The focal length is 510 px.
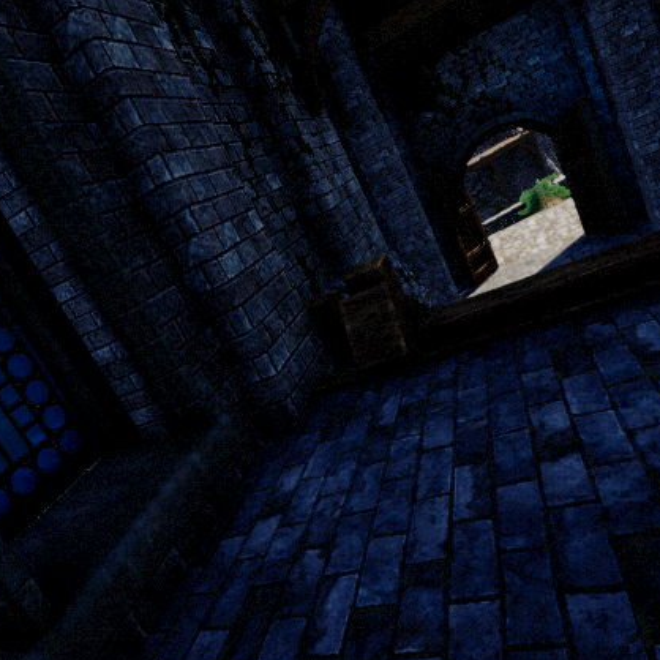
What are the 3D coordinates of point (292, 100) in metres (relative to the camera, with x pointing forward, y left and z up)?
(6.08, 0.47, 2.79)

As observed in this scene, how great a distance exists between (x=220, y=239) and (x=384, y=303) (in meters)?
1.23

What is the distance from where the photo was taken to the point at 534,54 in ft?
42.8

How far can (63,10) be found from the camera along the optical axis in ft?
9.62

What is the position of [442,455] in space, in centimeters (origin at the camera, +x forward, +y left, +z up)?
(259, -56, -63)

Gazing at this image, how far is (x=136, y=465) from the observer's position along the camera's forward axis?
2624 mm

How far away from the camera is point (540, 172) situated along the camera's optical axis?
123 ft

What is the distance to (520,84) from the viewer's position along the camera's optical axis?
1336cm

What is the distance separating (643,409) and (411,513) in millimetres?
1100

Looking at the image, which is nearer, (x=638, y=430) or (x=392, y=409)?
(x=638, y=430)

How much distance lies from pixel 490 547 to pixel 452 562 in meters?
0.15

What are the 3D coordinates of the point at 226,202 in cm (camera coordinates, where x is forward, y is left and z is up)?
(375, 79, 96)

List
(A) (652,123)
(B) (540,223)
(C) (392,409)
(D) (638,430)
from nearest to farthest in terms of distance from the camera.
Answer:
(D) (638,430), (C) (392,409), (A) (652,123), (B) (540,223)

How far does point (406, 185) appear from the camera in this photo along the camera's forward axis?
11.8m

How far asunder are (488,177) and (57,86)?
36.4 m

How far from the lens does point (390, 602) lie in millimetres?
1901

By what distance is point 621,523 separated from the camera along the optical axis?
1791mm

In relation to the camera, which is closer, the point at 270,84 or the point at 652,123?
the point at 270,84

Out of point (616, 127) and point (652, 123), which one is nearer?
point (652, 123)

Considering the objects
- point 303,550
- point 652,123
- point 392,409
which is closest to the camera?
point 303,550

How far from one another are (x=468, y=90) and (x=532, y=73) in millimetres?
1594

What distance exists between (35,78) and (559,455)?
133 inches

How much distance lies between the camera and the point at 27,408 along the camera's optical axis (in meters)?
2.61
